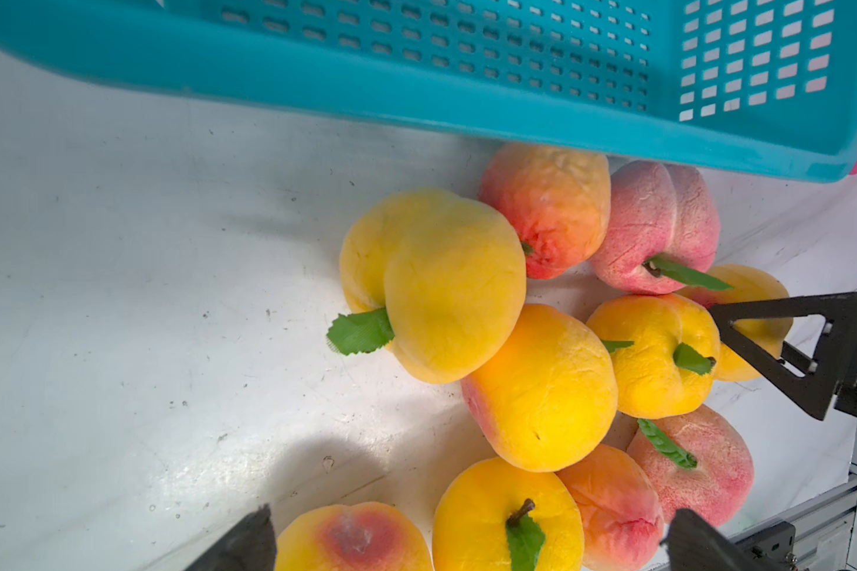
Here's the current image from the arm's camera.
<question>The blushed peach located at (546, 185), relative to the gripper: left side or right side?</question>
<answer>Right.</answer>
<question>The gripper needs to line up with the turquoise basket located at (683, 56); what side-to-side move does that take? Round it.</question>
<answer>Right: 15 cm.</answer>
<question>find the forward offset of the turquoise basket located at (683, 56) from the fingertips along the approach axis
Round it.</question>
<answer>25 cm.</answer>
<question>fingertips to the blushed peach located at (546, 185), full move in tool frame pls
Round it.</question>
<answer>Right: 4 cm; up: 5 cm; forward: 11 cm.</answer>
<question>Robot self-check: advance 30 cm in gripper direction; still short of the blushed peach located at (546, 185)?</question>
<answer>No.</answer>
